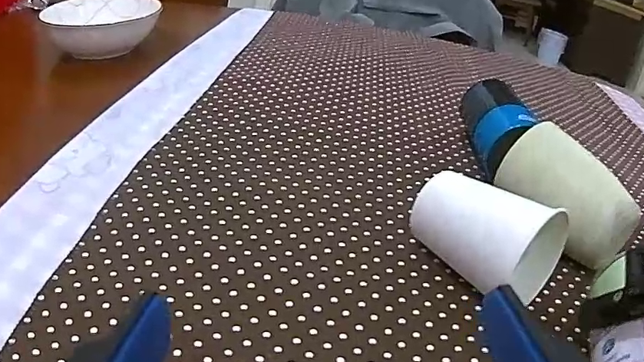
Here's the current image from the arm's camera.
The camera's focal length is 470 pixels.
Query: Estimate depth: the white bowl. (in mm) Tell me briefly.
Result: I'd say 496 mm.
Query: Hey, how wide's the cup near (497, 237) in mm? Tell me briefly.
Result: Around 59 mm, I'd say.
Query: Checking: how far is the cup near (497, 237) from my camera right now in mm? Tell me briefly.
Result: Estimated at 254 mm.
